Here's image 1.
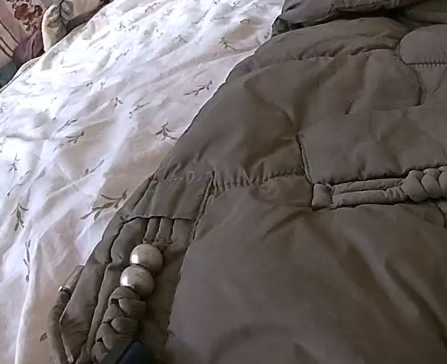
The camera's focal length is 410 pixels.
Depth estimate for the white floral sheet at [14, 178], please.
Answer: 27.3 cm
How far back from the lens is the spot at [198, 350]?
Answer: 10.3 cm
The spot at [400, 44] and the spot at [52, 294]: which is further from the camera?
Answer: the spot at [400, 44]
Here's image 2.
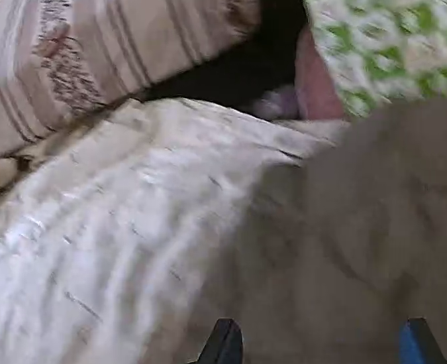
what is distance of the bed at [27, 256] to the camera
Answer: 44.5 cm
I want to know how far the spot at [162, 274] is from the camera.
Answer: 36.9 cm
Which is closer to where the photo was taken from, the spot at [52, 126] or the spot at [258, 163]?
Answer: the spot at [258, 163]
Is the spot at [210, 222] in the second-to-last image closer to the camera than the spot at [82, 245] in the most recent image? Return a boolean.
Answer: true
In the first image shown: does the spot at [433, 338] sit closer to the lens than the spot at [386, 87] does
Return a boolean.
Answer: true
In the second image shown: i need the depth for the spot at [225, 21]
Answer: 51.5 cm
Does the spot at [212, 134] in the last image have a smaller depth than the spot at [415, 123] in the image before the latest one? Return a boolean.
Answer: false
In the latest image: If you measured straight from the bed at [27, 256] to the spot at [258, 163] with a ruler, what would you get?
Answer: 30.2 cm
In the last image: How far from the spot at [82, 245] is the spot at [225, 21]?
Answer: 32.7 cm
